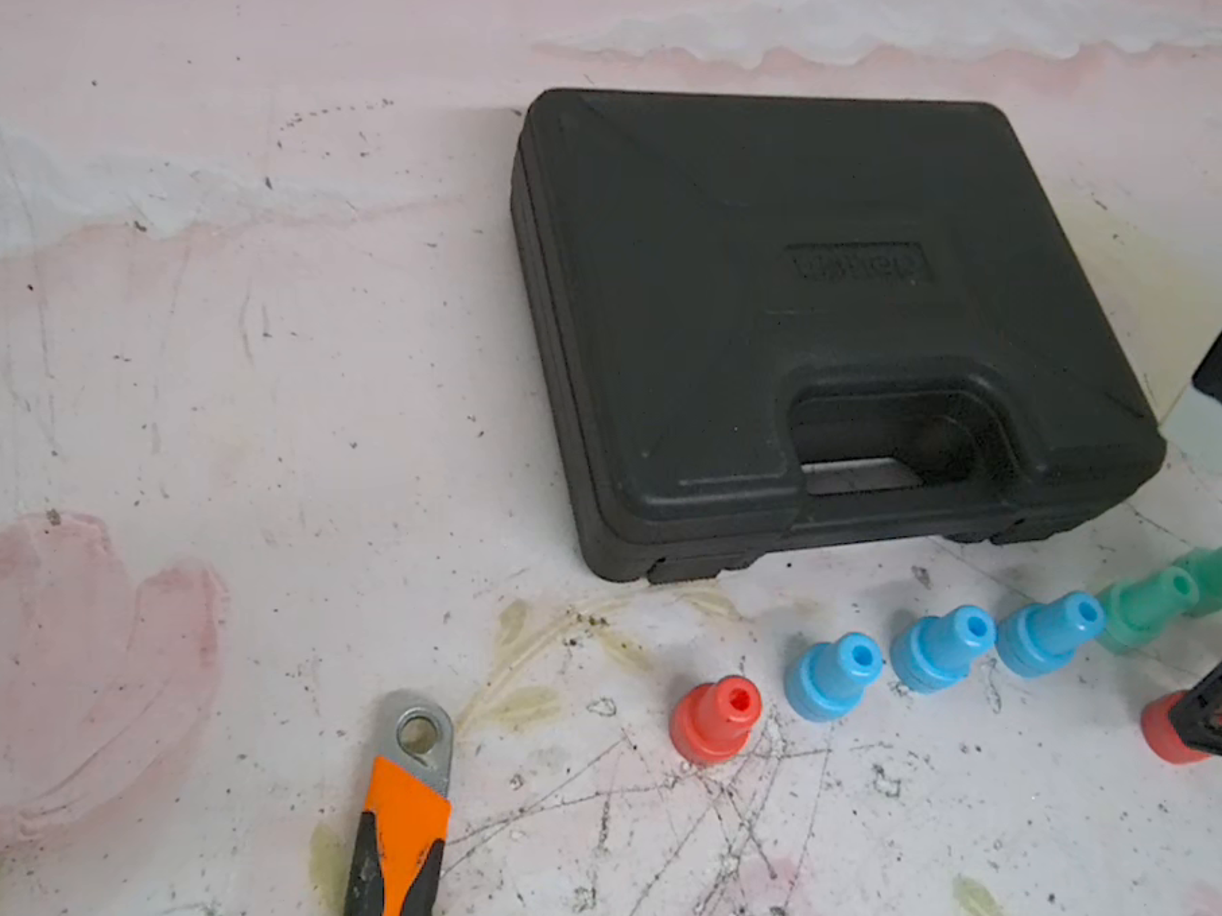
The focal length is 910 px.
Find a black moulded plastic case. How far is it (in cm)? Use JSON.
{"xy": [834, 360], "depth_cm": 33.5}
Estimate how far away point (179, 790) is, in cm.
29.4
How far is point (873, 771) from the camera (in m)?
0.344
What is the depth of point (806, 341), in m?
0.335
